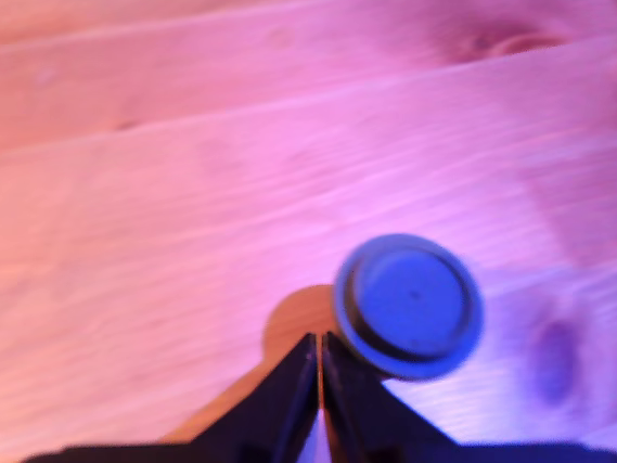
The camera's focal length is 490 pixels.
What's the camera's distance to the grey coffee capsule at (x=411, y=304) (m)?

0.116 meters

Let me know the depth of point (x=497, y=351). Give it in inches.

6.3 inches

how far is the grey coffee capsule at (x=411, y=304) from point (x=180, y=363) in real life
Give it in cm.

7.5 centimeters

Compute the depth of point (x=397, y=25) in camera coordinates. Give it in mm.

219 millimeters

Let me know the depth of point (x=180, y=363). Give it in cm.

14.9 centimeters

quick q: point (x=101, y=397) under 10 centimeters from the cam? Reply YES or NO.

NO

